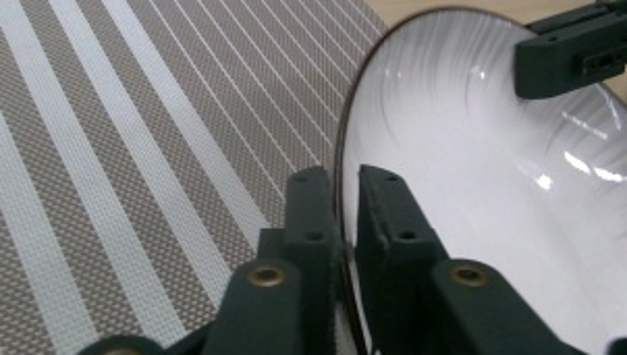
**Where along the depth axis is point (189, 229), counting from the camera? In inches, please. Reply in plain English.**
The range from the camera to point (189, 229) is 6.3 inches.

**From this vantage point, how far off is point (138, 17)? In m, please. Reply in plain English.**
Looking through the camera, point (138, 17) is about 0.213 meters away.

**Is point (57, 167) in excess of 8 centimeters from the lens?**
yes

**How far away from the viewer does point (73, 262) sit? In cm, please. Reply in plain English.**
The distance from the camera to point (73, 262) is 13.9 centimeters.

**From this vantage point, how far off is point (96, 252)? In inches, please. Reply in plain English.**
The camera sees point (96, 252) at a depth of 5.6 inches.

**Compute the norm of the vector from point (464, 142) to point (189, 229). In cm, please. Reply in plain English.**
The distance separating point (464, 142) and point (189, 229) is roughly 11.1 centimeters.

